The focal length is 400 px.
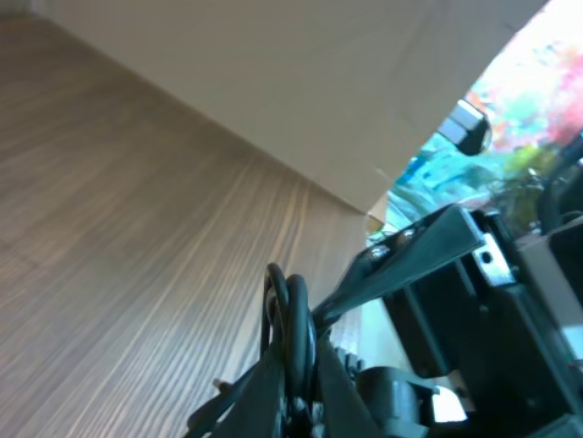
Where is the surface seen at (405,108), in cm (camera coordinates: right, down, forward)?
(21.4, -20.9, 74.0)

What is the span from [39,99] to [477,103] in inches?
83.80

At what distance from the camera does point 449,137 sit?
1270mm

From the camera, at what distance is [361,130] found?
0.78 m

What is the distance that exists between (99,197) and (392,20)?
1.786 feet

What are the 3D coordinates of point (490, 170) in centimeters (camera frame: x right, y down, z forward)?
(118.7, -28.8, 231.5)

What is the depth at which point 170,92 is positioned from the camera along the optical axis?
820 millimetres

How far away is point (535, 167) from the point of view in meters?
2.23

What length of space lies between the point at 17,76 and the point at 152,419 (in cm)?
56.7

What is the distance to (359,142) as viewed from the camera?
2.612 ft

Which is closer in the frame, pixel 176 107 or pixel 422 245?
pixel 422 245

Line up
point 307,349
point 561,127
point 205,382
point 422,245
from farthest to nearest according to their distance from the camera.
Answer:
point 561,127, point 205,382, point 422,245, point 307,349

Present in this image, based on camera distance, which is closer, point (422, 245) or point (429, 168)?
point (422, 245)

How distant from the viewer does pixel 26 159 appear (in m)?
0.53

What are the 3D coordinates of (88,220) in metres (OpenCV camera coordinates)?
(-0.259, 0.002, 0.512)

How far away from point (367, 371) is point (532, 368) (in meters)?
0.25

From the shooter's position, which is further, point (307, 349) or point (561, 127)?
point (561, 127)

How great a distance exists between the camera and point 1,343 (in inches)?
14.67

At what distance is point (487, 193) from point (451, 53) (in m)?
1.96

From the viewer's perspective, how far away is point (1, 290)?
404 millimetres

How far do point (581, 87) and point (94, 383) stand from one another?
245.2 centimetres

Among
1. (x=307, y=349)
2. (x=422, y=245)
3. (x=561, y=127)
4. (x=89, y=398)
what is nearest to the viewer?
(x=307, y=349)

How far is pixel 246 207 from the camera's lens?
2.259 ft
